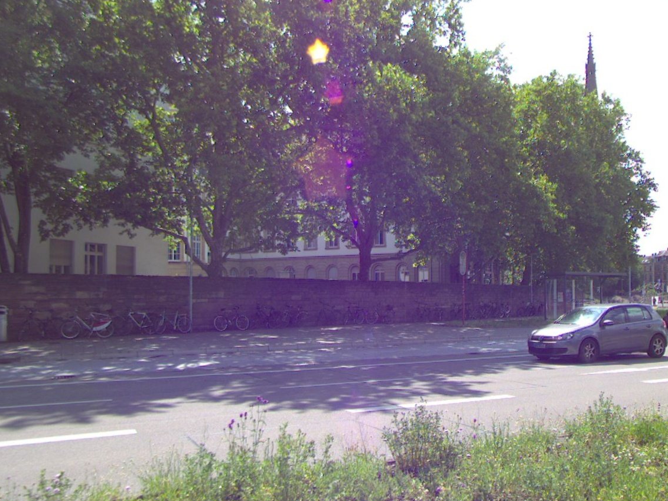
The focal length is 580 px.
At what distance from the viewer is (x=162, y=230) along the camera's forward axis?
29.1 meters

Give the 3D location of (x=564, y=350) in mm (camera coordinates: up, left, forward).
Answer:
(-2468, -5952, 14650)

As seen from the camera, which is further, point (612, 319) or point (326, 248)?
point (326, 248)

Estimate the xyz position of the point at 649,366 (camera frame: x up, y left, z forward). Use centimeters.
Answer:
(-241, -690, 1225)

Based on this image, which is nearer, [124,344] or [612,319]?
[612,319]

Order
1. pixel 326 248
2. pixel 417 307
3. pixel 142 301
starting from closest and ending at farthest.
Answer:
1. pixel 142 301
2. pixel 417 307
3. pixel 326 248

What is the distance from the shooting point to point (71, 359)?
15.5 m

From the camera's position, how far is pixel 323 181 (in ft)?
97.8

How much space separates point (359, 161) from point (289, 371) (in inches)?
545

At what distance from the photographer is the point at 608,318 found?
14867 millimetres

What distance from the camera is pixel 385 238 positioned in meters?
63.9

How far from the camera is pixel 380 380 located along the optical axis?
11.0 m

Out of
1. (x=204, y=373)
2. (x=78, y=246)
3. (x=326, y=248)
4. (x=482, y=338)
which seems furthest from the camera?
(x=326, y=248)

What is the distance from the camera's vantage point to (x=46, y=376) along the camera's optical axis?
12.5m

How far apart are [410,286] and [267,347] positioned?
1628 cm

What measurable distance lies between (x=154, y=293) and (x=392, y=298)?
13590mm

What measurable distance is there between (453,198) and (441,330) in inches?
301

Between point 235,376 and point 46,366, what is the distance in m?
5.52

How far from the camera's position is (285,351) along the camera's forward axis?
1748 centimetres

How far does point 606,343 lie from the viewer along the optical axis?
14751 mm

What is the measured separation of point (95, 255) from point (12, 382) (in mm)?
22033

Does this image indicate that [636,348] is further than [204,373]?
Yes

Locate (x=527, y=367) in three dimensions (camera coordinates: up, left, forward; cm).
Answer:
(-246, -423, 1242)
